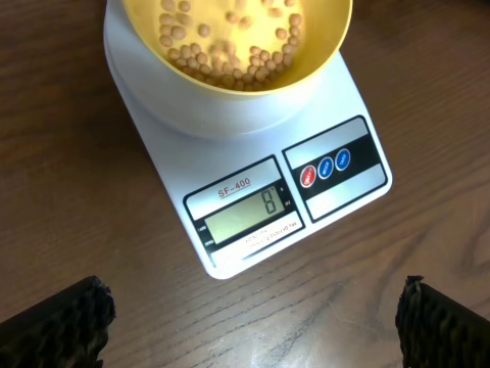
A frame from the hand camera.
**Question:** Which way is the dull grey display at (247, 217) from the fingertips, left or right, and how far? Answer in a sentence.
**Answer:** The side offset from the fingertips to the dull grey display at (247, 217) works out to 8 mm to the left.

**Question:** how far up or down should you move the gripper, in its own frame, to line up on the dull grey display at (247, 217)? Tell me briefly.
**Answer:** You'd move 46 mm down.

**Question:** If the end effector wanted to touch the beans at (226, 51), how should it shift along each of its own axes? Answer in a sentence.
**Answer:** The TCP reaches the beans at (226, 51) after a tool-frame translation of 20 mm to the left, 56 mm up and 144 mm forward.

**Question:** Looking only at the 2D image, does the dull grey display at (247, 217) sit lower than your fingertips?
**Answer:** No.

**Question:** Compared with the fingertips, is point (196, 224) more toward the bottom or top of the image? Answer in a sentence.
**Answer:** Point (196, 224) is nearer the top of the image than the fingertips.

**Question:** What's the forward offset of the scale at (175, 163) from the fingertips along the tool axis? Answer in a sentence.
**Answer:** The gripper's remaining advance to be level with the scale at (175, 163) is 125 mm.

